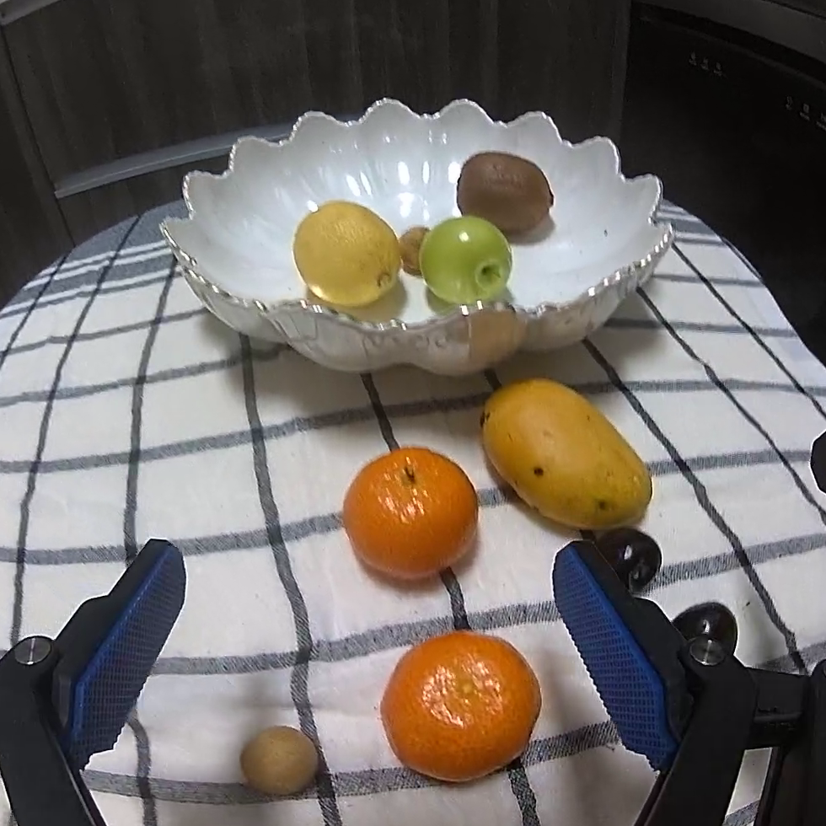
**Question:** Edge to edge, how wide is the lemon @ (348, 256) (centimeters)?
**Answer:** Around 5.2 cm, I'd say.

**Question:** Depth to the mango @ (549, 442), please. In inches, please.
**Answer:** It's about 7.0 in away.

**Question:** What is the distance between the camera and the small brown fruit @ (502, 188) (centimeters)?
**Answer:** Roughly 28.9 cm from the viewpoint.

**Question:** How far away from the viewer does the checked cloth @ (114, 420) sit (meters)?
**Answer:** Roughly 0.244 m from the viewpoint.

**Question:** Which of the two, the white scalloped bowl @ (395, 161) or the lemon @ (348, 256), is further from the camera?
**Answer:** Probably the white scalloped bowl.

